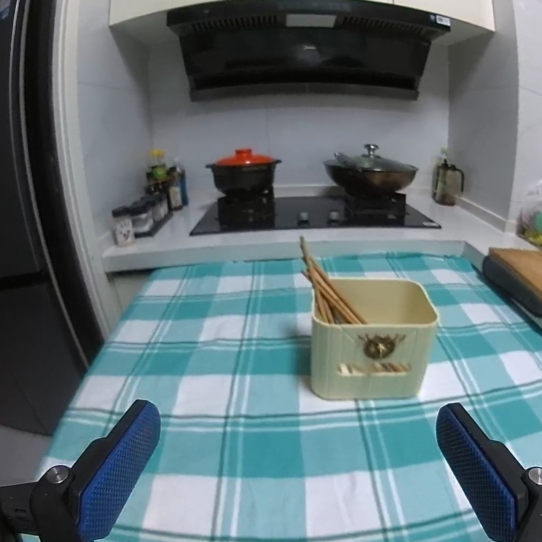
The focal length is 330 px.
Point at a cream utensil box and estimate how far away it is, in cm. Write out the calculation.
Location: (380, 358)
Endpoints: (311, 338), (432, 340)
Size in pixels = sqrt((432 - 311)^2 + (340 - 338)^2) = 121 px
True size: about 15.0 cm
Depth = focal length * true size / size in pixels = 330 * 15.0 / 121 = 40.9 cm
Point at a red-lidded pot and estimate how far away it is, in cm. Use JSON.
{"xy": [249, 171], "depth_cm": 94.5}
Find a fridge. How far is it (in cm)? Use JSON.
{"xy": [14, 351], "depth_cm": 87.1}
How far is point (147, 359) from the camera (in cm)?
51.8
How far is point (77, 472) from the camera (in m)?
0.07
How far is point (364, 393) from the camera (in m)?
0.43
